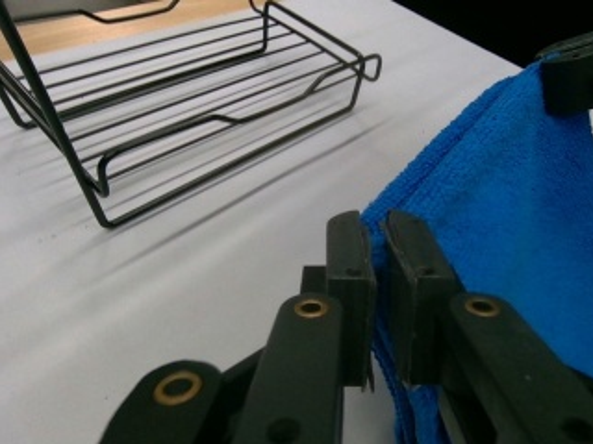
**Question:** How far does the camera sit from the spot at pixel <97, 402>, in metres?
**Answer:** 0.166 metres

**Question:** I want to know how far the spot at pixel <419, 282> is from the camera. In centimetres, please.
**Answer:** 6.3 centimetres

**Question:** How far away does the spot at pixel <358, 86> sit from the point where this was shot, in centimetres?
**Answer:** 29.6 centimetres

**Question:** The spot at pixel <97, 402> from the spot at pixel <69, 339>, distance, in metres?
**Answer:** 0.032 metres

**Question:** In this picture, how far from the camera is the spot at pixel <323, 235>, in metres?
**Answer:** 0.230 metres

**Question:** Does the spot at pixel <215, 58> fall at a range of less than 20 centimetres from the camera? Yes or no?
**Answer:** No

